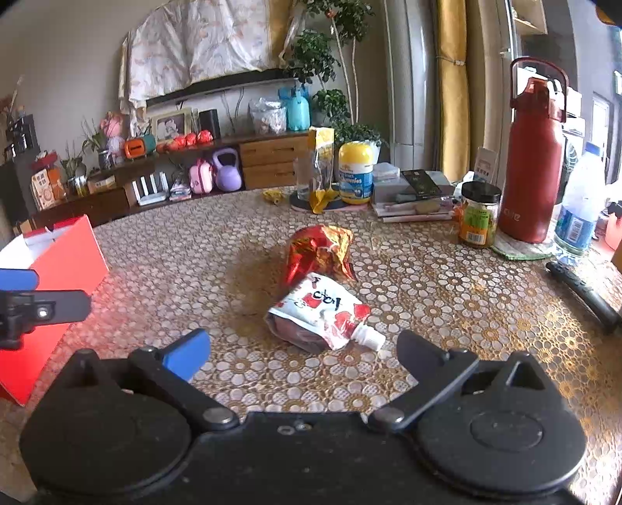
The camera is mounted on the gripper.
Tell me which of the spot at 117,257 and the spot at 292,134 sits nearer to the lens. The spot at 117,257 is the nearer one.
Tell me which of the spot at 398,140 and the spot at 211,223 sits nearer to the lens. The spot at 211,223 is the nearer one.
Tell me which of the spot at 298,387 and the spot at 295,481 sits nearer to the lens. The spot at 295,481 is the nearer one.
